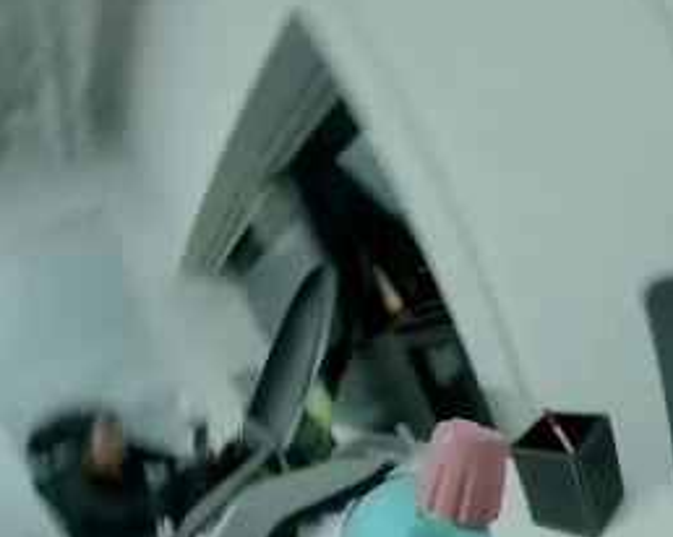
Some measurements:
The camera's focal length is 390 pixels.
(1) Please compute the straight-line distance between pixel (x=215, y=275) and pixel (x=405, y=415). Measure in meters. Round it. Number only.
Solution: 2.2
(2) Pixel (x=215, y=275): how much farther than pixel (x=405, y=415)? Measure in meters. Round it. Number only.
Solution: 1.9
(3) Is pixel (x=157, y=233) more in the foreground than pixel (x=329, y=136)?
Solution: No
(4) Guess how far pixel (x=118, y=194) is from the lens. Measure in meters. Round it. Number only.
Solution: 2.6
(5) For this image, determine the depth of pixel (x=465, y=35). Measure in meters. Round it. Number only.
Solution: 0.6
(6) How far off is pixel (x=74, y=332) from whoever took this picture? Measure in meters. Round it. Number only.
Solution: 2.3
